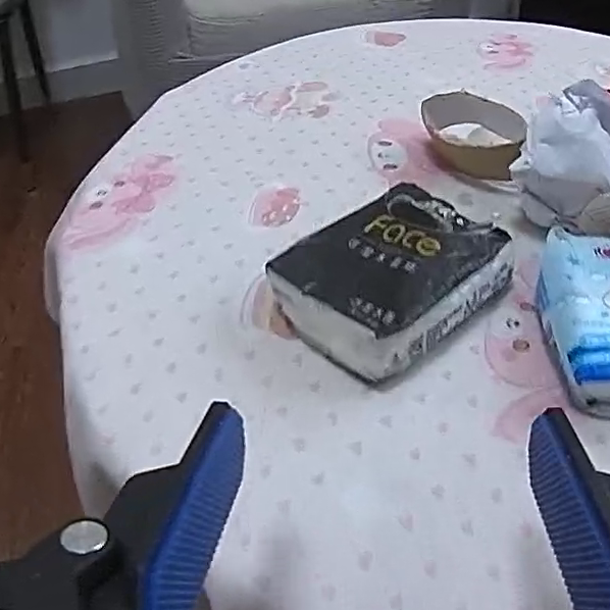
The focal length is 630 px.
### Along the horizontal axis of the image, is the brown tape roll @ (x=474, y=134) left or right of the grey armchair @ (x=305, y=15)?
right

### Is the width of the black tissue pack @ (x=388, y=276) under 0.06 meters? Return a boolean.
false

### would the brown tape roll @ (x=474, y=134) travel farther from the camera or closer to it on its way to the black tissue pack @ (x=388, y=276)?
closer

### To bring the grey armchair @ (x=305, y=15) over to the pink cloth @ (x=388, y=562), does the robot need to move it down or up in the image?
down

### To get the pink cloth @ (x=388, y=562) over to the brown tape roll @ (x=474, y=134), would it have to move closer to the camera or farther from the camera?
farther

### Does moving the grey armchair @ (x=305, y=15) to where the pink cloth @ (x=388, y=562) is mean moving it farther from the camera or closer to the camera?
closer

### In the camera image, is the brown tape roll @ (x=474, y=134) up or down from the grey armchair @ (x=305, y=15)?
down

